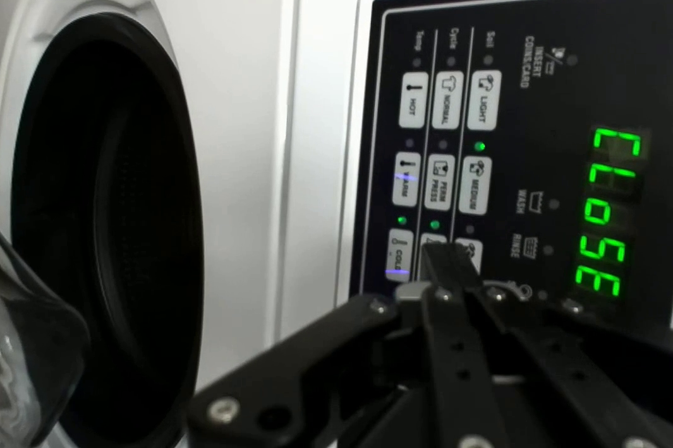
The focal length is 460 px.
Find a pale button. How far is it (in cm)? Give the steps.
Position in the image: (439, 182)
Edge pixels: (436, 209), (442, 154)
Size in pixels = √((442 − 436)² + (209 − 154)²) = 55 px
Physical size ≈ 2.5 cm
Distance from the camera = focal length × physical size ÷ size in pixels = 460 × 2.5 ÷ 55 = 20.9 cm
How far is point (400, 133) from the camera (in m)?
0.22
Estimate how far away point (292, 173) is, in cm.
25.8
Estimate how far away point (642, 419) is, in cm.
7.4
